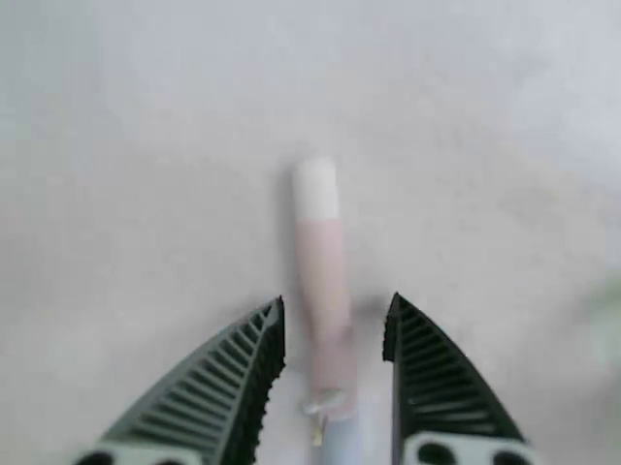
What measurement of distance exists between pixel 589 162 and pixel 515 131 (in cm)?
2.5

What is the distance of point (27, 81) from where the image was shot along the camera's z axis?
0.12 metres

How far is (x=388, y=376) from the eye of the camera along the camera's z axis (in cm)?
14.7

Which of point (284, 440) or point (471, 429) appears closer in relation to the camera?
point (471, 429)

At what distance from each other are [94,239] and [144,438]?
0.240 ft

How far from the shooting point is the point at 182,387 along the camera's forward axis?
95 mm

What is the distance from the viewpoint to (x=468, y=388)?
91 millimetres

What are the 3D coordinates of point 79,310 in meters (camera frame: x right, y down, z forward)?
(-0.074, 0.024, 0.140)

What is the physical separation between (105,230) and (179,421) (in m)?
0.07

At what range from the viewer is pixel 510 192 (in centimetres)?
13.6

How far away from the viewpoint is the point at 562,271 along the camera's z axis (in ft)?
0.46

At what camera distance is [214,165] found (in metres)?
0.13

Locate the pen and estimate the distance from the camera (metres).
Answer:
(318,242), 0.135 metres

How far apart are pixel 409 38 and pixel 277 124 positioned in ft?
0.15

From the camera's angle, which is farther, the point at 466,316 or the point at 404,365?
the point at 466,316

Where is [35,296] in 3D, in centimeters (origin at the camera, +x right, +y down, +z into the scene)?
(-8.7, 2.0, 13.8)

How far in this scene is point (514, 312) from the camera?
14.3 centimetres
